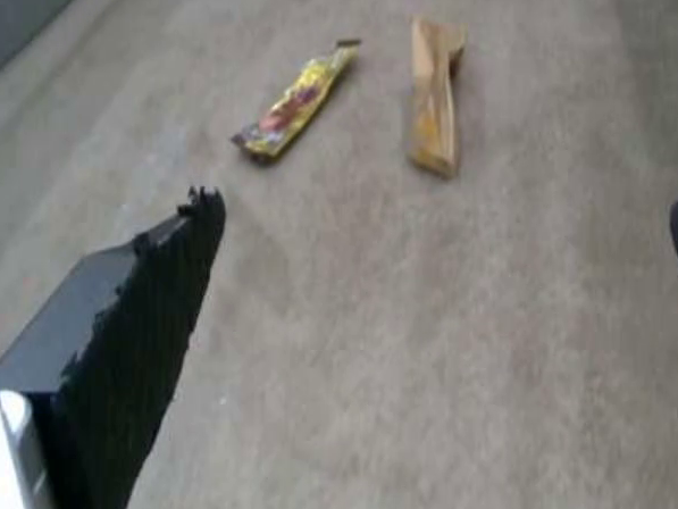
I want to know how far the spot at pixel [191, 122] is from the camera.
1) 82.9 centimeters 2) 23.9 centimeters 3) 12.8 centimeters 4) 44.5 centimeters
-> 1
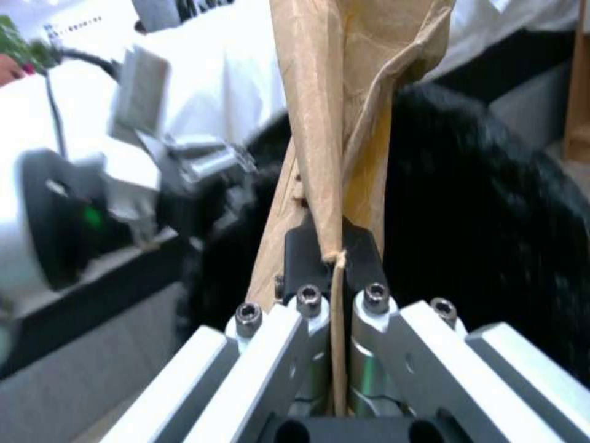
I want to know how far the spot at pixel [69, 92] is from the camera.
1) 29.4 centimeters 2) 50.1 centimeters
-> 2
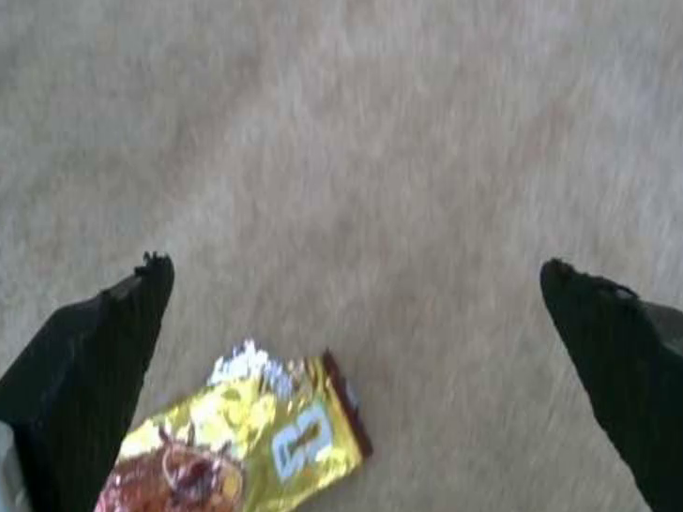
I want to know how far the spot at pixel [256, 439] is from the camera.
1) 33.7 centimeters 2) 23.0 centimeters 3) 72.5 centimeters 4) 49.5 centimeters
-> 2
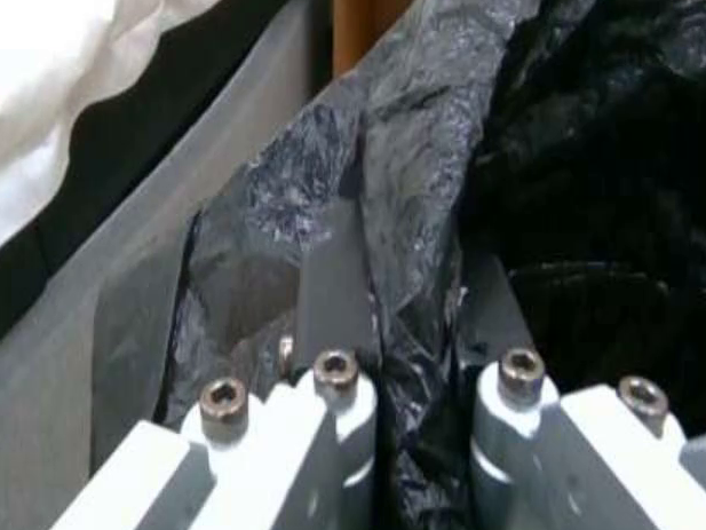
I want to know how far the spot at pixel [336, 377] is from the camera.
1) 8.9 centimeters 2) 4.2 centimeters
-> 1
